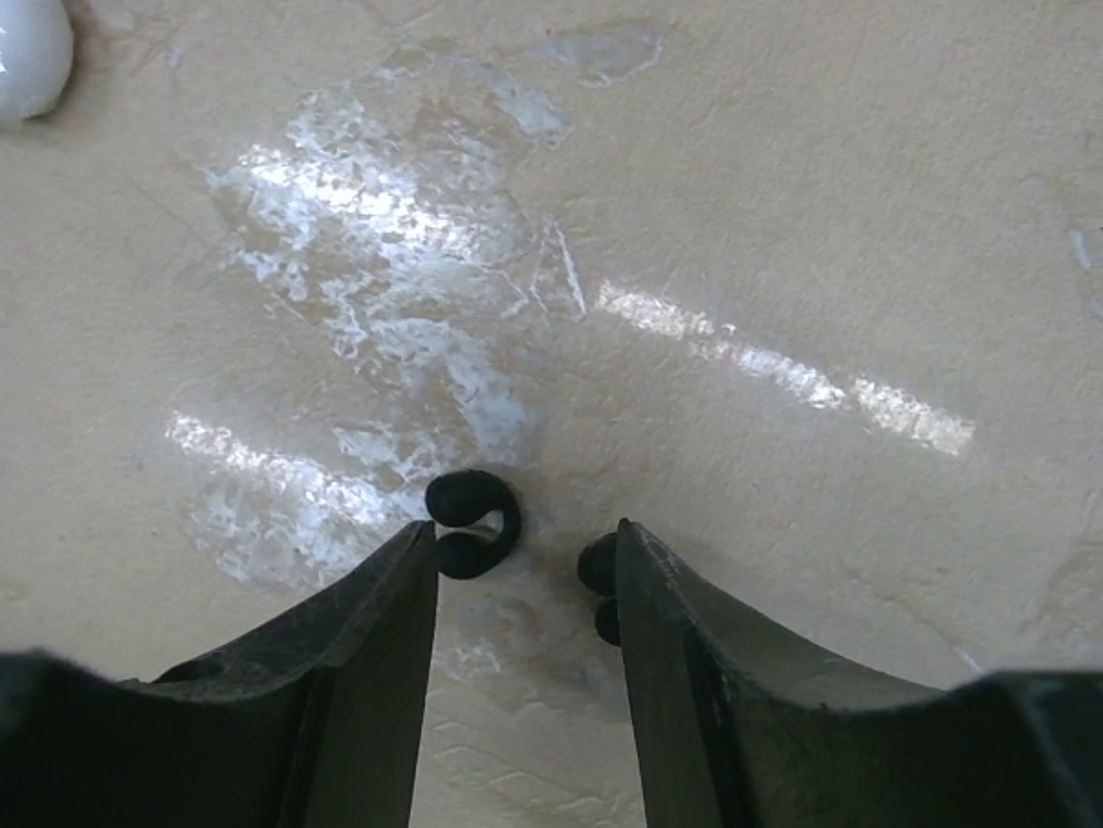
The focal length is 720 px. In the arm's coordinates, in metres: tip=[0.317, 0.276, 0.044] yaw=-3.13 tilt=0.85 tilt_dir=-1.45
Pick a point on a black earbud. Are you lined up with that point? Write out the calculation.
Black earbud: at (462, 495)
Where the gripper would land, going straight down: (540, 519)
Gap right in the image ≈ -0.017 m
Gap up in the image ≈ 0.007 m
Image right, in the arm's axes = (cos(yaw), sin(yaw)) = (cos(-3.13), sin(-3.13)) = (-1.000, -0.012)
Image up, in the arm's axes = (-sin(yaw), cos(yaw)) = (0.012, -1.000)
Move = gap right · image right + gap up · image up = -0.017 · (-1.000, -0.012) + 0.007 · (0.012, -1.000) = (0.017, -0.007) m
Target = tip + move = (0.317, 0.276) + (0.017, -0.007) = (0.334, 0.269) m
Length of the move = √(0.017² + (-0.007)²) = 0.018 m
Lined up (within 0.02 m)? 0.018 < 0.02, so yes
